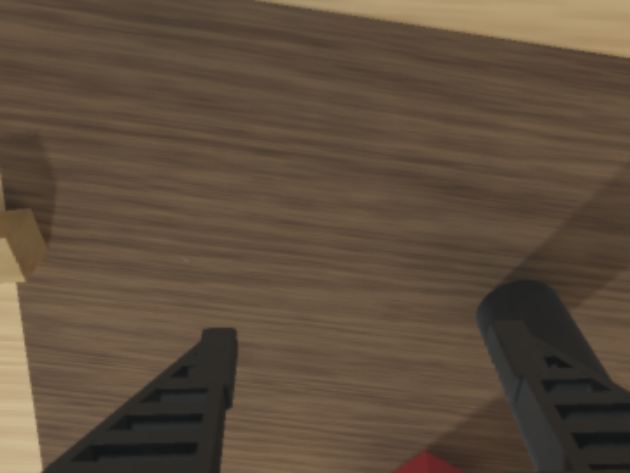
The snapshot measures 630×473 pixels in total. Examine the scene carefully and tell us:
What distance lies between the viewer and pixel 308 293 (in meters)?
0.231

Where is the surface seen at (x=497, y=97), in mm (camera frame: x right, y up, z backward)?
(64, 49, -183)

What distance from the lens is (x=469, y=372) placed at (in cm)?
26.0

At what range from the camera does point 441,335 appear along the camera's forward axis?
0.808ft

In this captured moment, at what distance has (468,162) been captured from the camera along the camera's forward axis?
0.647 ft

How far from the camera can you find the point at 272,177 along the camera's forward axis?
199mm

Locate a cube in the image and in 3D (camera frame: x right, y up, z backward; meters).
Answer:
(0, 247), at (-0.114, -0.004, -0.190)

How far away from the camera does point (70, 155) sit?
7.55 inches

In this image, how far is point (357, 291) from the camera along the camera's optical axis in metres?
0.231

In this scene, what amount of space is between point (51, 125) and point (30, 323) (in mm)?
100

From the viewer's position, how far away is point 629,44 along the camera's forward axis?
0.174 m

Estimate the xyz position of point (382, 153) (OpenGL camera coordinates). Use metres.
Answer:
(0.025, 0.031, -0.194)
